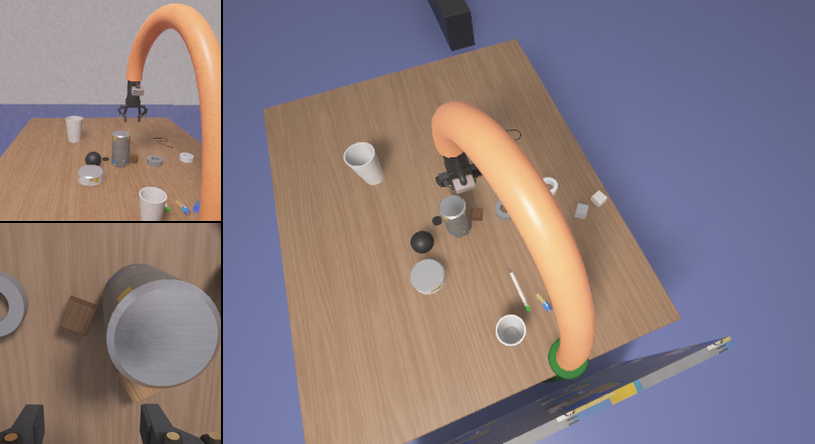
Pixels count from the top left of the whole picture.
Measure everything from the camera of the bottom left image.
How much lateral travel brings the tool tip in line with the can? It's 3.7 cm to the right.
sideways and vertical correction to aim the gripper at the block at 78,315? Adjust 1.2 cm to the left and 1.8 cm up.
Still short of the block at 78,315 after the jaws advance 30 cm straight ahead? (yes/no) No.
What vertical offset, in the gripper frame, lies between the can and the gripper's approach axis? Shift 3.3 cm up to line up.
What is the projected distance from the fingertips to the can along the approach direction? 3.7 cm.
